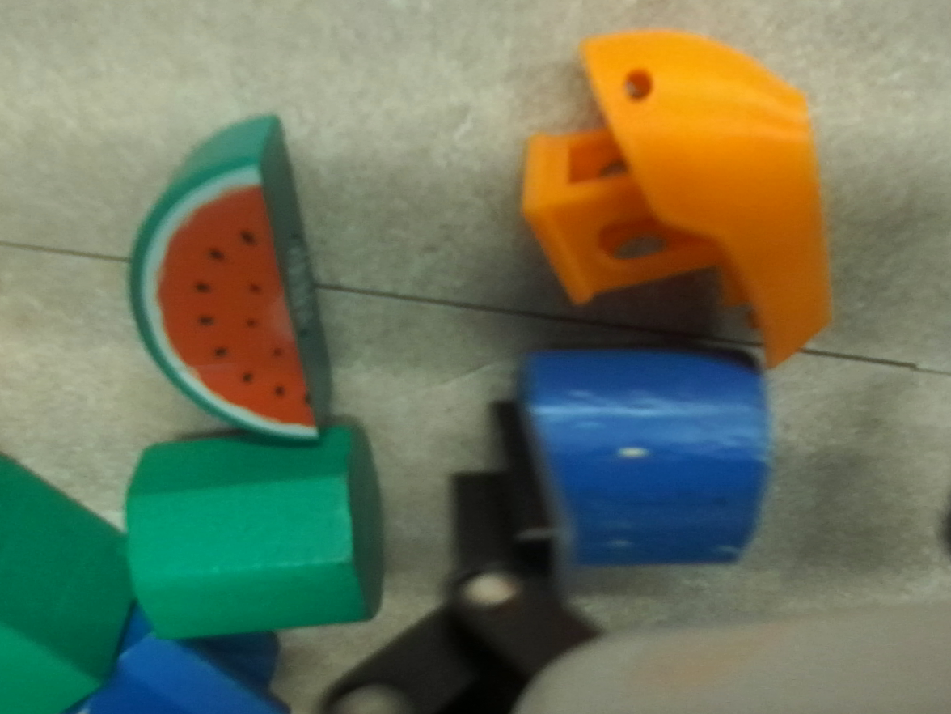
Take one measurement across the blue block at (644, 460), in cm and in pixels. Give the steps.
Physical size: about 3.9 cm
Edges: (641, 349), (647, 564)
Size in the image = sqrt((647 - 641)^2 + (564 - 349)^2) = 215 px
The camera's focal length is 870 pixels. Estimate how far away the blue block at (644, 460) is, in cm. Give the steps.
Distance from the camera = focal length * physical size / size in the image = 870 * 3.9 / 215 = 15.8 cm
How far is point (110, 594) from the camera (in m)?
0.18
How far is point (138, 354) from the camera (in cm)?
16.7
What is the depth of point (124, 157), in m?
0.14
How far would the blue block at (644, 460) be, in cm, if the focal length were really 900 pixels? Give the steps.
Distance from the camera = focal length * physical size / size in the image = 900 * 3.9 / 215 = 16.3 cm
